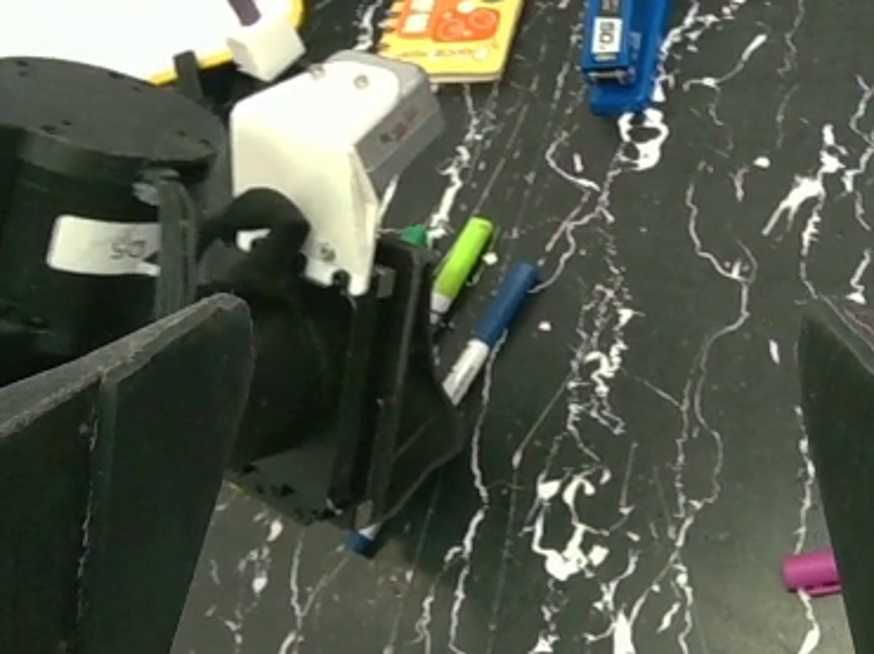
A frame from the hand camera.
Moving at the same steady speed straight from the camera, which could the gripper reach last, the purple cap seen at (811, 572) or the orange notebook? Answer: The orange notebook.
If the purple cap seen at (811, 572) and the orange notebook swapped places, on which side of the purple cap seen at (811, 572) would the orange notebook then be in the image, left or right? Answer: Right.
Cutting the photo along a vertical line between the purple cap seen at (811, 572) and the orange notebook, which half, right or left, would the orange notebook end up in? Answer: Left.
